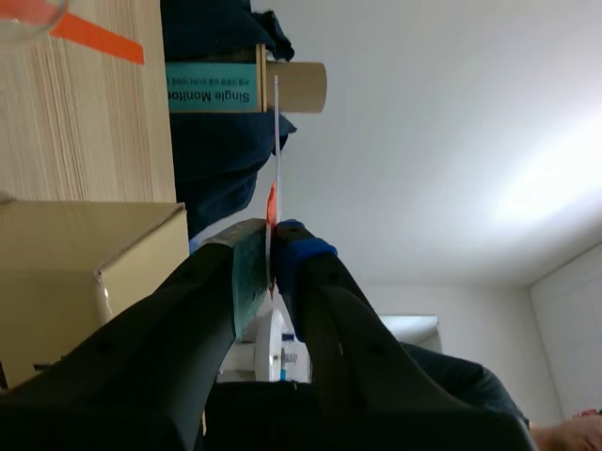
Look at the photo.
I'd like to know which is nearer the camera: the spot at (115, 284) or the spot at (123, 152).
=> spot at (115, 284)
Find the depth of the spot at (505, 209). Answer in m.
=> 1.66
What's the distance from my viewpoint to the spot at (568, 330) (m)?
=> 2.16
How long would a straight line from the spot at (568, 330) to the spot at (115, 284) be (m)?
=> 2.67
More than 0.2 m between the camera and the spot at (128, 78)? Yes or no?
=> yes
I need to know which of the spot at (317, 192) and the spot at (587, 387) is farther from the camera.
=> spot at (587, 387)
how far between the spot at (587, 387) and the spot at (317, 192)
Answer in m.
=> 1.90
